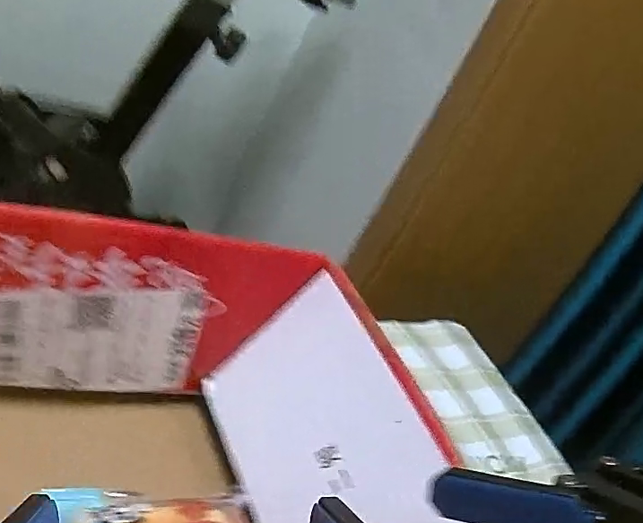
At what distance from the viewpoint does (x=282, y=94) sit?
50.05 inches

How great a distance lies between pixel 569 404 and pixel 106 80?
3.199 feet

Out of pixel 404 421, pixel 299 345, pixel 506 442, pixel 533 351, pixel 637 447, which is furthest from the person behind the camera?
pixel 533 351

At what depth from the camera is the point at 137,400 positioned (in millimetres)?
397

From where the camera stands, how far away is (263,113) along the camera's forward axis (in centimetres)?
132.6

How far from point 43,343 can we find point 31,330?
0.012 meters

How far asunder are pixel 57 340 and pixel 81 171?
1.636 feet

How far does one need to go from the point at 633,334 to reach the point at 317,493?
0.713 m

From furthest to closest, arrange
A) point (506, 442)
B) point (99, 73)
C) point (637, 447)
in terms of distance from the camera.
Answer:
point (99, 73) → point (637, 447) → point (506, 442)

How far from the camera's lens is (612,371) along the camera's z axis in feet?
2.949

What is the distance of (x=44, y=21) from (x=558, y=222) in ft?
2.991

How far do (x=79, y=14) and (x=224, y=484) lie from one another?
39.43 inches

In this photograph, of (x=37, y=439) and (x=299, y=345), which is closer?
(x=37, y=439)

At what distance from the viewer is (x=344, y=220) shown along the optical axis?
3.148 ft

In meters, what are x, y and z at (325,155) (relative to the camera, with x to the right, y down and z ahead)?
(0.010, -0.169, 1.072)

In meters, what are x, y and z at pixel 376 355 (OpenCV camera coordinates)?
(0.030, 0.049, 0.355)

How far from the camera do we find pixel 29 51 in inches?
43.46

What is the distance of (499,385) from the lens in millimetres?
667

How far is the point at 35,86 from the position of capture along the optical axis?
1.142m

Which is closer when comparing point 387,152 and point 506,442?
point 506,442

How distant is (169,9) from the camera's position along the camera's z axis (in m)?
1.148

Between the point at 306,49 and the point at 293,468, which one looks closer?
the point at 293,468

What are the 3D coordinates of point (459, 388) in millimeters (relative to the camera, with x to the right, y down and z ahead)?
(134, 117, 624)
